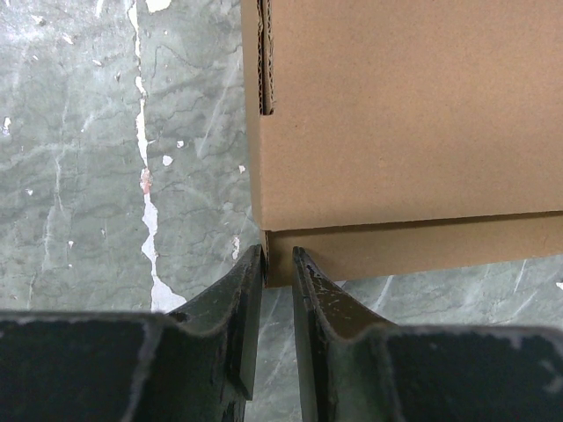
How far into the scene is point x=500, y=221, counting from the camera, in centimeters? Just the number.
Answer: 17.4
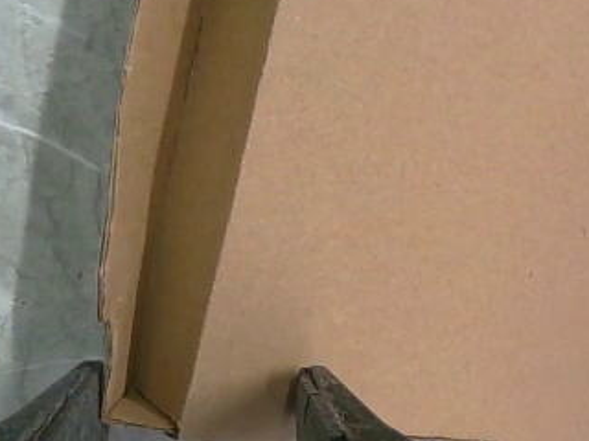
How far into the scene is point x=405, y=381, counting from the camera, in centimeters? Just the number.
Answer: 16.4
